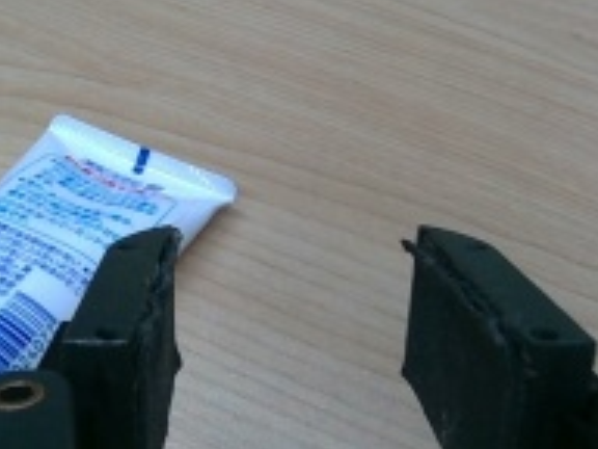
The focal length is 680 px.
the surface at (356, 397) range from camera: 0.161 m
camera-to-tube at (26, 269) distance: 0.145 m
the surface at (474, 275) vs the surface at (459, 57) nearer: the surface at (474, 275)
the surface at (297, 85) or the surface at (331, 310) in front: the surface at (331, 310)
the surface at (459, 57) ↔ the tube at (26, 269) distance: 0.161 m
